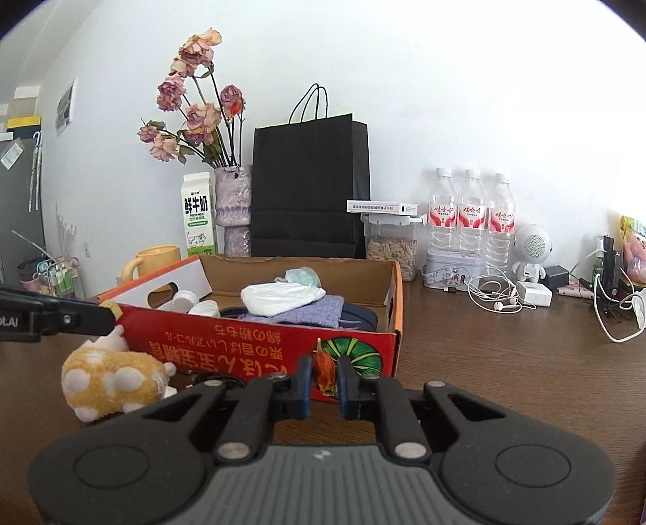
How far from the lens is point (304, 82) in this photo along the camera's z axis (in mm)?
619

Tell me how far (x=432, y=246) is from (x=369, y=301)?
8.92 inches

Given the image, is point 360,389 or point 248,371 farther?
point 248,371

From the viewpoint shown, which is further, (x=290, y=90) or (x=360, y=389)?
(x=290, y=90)

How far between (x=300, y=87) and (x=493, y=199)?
53.0 cm

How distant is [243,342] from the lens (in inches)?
9.27

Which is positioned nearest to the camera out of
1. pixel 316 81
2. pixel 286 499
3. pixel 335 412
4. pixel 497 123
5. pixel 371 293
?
pixel 286 499

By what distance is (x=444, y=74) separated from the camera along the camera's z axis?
49.0 centimetres

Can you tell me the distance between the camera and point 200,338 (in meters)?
0.246

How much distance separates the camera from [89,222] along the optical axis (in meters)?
1.249

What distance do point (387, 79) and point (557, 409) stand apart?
2.252 ft

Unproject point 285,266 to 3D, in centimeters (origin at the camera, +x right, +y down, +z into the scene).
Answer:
(-5.7, -3.8, 44.7)

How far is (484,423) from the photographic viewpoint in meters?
0.061

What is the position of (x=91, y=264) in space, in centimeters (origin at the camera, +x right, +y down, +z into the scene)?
(-133.0, -15.8, 134.0)

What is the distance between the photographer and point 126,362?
0.638 ft

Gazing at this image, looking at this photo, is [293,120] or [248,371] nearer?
[248,371]

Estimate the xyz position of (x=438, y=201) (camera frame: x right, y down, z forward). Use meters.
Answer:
(0.236, -0.186, 0.568)

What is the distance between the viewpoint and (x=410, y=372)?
0.279 metres

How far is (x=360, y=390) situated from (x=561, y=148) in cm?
69.2

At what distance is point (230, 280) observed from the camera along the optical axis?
0.479m

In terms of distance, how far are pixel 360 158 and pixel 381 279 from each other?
0.963 feet

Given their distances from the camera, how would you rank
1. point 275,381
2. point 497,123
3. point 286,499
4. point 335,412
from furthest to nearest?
point 497,123 → point 335,412 → point 275,381 → point 286,499

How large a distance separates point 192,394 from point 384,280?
0.368 meters
